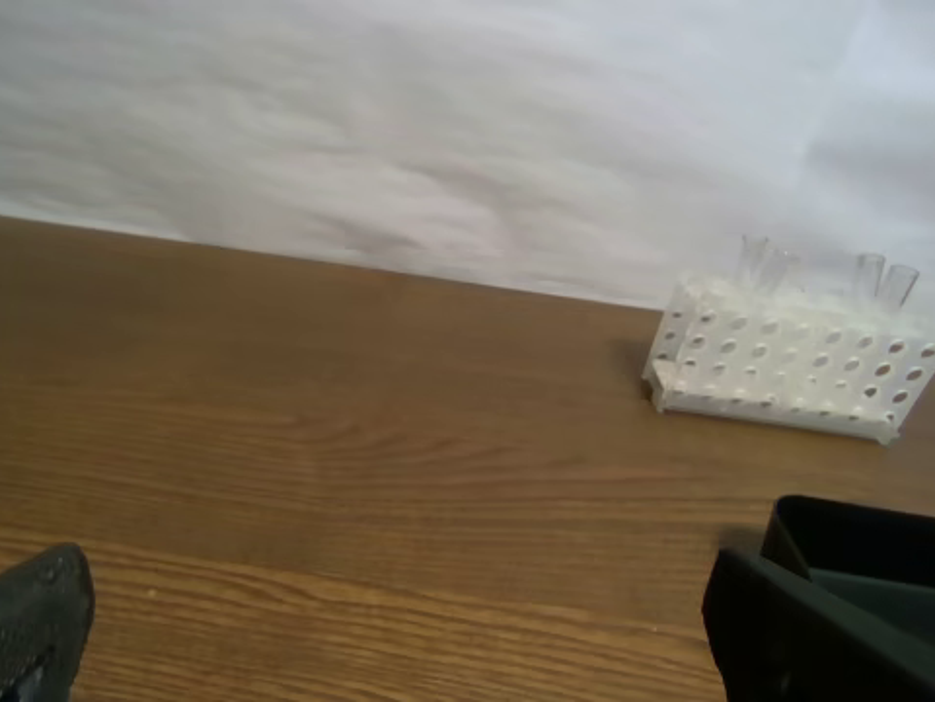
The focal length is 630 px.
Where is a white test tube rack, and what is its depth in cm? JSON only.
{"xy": [789, 359], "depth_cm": 44.0}
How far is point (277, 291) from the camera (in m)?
0.569
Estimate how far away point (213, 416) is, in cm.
40.3
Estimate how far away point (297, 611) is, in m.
0.288
